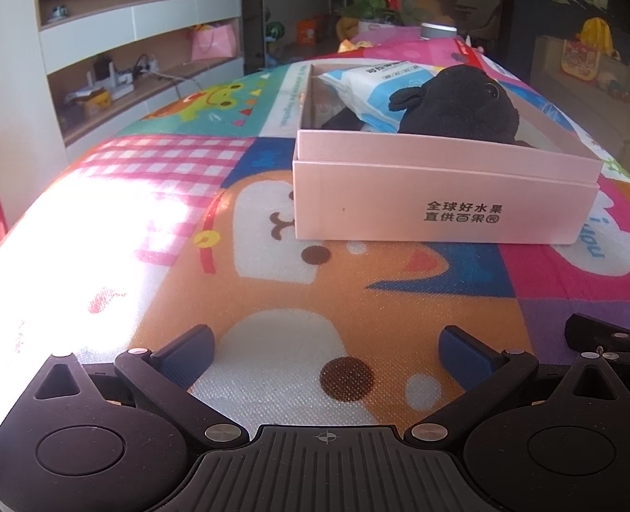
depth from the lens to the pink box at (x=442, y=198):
18 cm
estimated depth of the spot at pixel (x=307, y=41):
375 cm
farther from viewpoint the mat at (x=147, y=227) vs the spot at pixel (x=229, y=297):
The mat at (x=147, y=227)
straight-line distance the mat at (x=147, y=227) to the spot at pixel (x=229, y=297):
9 cm
